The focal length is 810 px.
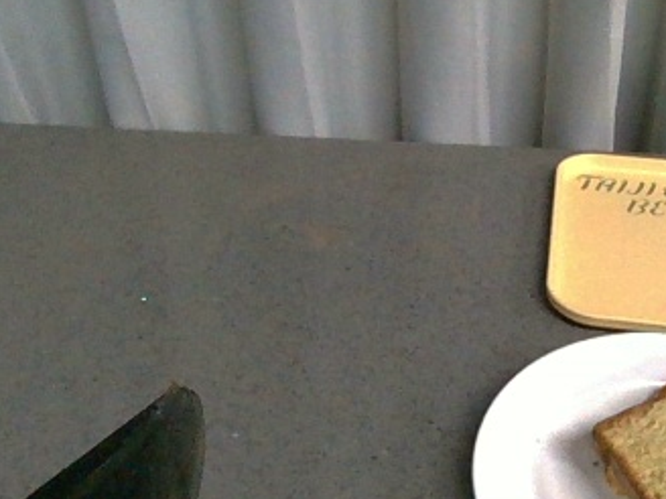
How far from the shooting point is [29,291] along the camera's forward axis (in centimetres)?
57.6

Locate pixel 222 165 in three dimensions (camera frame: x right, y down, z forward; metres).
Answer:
(-0.094, -0.074, 0.729)

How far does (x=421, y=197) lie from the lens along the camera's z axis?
65.2 centimetres

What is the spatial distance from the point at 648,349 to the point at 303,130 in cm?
41.0

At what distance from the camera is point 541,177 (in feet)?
2.193

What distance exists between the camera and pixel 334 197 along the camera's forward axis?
0.663 m

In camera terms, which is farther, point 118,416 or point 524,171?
point 524,171

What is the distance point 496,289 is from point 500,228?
8.2 cm

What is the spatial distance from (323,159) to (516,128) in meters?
0.176

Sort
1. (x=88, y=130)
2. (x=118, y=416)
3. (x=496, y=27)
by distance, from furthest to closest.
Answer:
(x=88, y=130)
(x=496, y=27)
(x=118, y=416)

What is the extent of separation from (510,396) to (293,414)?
12.1 cm

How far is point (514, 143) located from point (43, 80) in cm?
43.8

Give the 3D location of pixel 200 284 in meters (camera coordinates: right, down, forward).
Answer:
(-0.088, 0.024, 0.566)

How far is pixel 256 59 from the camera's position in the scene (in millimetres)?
717

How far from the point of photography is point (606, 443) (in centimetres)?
35.0

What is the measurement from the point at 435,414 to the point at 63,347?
0.234 metres

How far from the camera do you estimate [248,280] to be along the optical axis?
566 millimetres

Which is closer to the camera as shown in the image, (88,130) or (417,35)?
(417,35)

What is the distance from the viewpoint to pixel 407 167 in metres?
0.702

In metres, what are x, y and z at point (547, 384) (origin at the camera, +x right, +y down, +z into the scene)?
(0.111, 0.070, 0.410)

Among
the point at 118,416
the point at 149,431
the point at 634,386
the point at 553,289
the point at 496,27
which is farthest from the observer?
the point at 496,27

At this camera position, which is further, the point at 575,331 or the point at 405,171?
the point at 405,171

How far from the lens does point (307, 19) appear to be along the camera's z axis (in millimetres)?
681
